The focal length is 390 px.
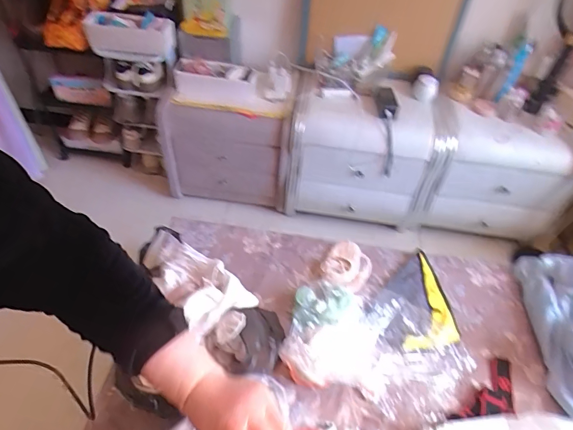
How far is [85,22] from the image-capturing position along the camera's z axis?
4.118 feet

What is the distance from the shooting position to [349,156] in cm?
131.8

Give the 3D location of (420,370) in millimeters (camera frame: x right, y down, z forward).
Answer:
(238, 275, 686)

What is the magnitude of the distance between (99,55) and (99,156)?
0.539 metres

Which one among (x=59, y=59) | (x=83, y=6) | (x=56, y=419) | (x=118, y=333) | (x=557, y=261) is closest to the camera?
(x=118, y=333)

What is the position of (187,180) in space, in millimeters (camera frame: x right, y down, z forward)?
(-389, -136, 1527)

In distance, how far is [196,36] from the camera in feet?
4.289

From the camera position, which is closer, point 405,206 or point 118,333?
point 118,333

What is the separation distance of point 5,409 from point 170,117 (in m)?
0.973

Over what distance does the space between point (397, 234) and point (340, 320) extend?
85.7cm

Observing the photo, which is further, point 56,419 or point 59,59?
point 59,59

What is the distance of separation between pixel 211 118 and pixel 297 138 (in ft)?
1.004

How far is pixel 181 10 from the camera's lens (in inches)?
50.99

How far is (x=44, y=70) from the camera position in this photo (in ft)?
4.740

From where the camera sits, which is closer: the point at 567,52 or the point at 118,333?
the point at 118,333

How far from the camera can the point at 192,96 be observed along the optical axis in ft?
4.377

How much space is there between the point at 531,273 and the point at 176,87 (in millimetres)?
1211

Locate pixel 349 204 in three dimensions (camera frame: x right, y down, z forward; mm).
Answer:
(244, -40, 1488)

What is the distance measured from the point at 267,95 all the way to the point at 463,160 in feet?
2.335

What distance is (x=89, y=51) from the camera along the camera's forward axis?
1.302 metres

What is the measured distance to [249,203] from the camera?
1.589 metres

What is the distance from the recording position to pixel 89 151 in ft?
5.531

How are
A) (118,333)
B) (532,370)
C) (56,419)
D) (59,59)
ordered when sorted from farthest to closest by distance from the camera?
1. (59,59)
2. (532,370)
3. (56,419)
4. (118,333)
